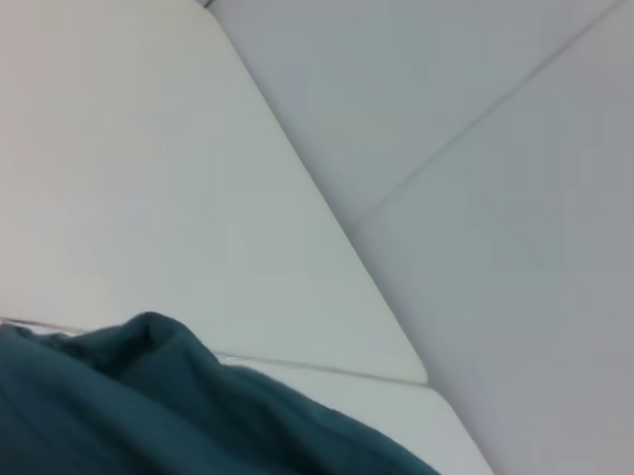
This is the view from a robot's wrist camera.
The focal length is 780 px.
Which is farther away in this picture, the blue shirt at 156,461 or point 579,423?

point 579,423

Tell me how far into the scene point 559,145 sits, measured from the camera. In m, please.

0.721 m

Depth estimate for point 393,193, please. In m, please.

0.811 m

